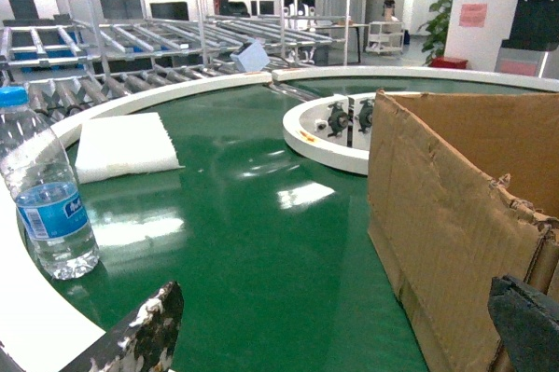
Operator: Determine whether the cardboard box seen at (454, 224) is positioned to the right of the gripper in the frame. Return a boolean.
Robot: True
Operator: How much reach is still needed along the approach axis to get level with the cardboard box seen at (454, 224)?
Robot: 14.5 cm in the pointing direction.
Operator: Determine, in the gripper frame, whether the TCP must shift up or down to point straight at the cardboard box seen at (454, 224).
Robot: Shift down.
